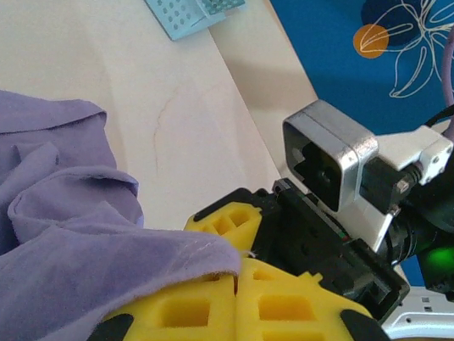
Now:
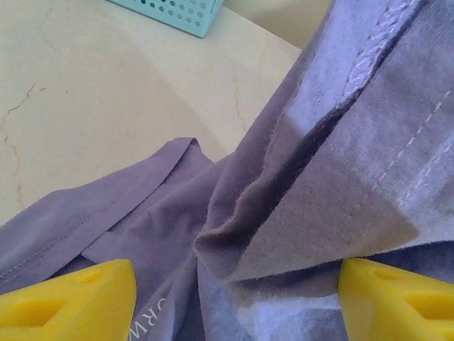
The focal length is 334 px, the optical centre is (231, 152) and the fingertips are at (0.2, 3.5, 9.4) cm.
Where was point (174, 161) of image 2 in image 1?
[71, 118]
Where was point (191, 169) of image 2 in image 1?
[83, 135]
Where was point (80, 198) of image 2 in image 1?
out of view
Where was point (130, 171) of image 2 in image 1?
[26, 101]
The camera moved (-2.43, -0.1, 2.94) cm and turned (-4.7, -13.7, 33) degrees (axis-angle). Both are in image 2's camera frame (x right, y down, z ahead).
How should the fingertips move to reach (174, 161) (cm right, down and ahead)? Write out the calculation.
In image 1: (71, 118)
Lens distortion: small
With the camera's turn undone = (71, 118) rotated by (4.7, 13.7, -33) degrees = (156, 160)
Disparity in x = 156 - 174 = -18 px
Pixels from centre = 156 - 231 = -75 px
Depth = (focal length · move right - pixels from centre · move ahead) / disparity = (334 · (-2.43) - (-75) · 2.94) / (-18) = (-811.62 - (-220.5)) / (-18) = -591.12 / (-18) = 32.8 cm
Right of the camera = (x - centre x) · depth / focal length = (174 - 231) · 32.8 / 334 = -5.6 cm
Down from the camera = (y - centre y) · depth / focal length = (161 - 152) · 32.8 / 334 = 0.9 cm
Offset = (right, down, depth) - fingertips = (-5.6, 0.9, 32.8) - (0.2, 3.5, 9.4) = (-5.8, -2.6, 23.4) cm
Between the fingers? no
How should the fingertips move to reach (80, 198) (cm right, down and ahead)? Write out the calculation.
In image 1: out of view, so can't triangulate
Depth by eye ≈ 28.0 cm
Right of the camera = (x - centre x) · depth / focal length = (80 - 231) · 28.0 / 334 = -12.7 cm
Down from the camera = (y - centre y) · depth / focal length = (198 - 152) · 28.0 / 334 = 3.9 cm
Offset = (right, down, depth) - fingertips = (-12.7, 3.9, 28.0) - (0.2, 3.5, 9.4) = (-12.9, 0.4, 18.6) cm
Between the fingers? no
